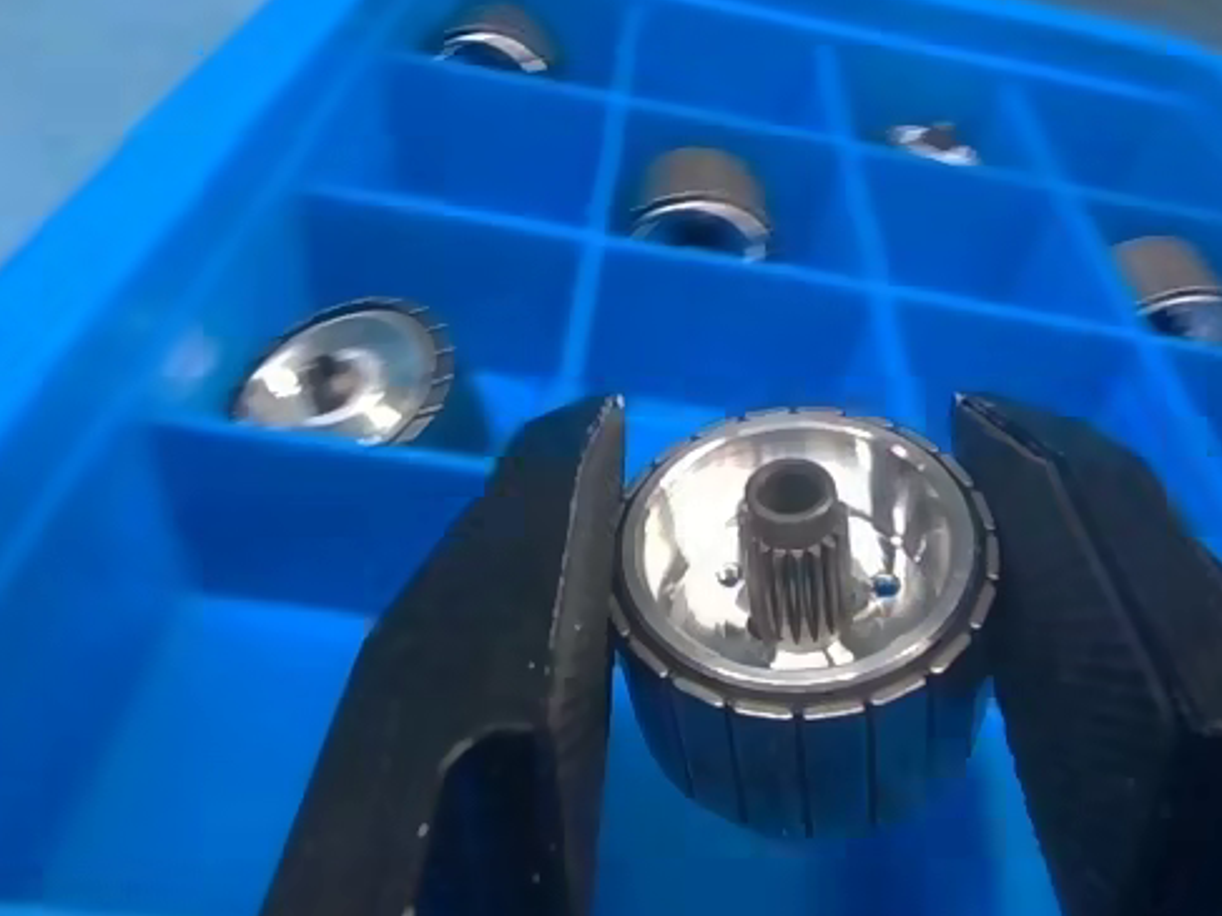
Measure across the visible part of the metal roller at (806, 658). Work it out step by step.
Actual size ≈ 4.1 cm
Edge pixels: (806, 410), (806, 836)
Size in pixels = 836 − 410 = 426 px
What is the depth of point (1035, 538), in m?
0.081
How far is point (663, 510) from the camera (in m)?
0.096
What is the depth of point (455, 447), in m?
0.144
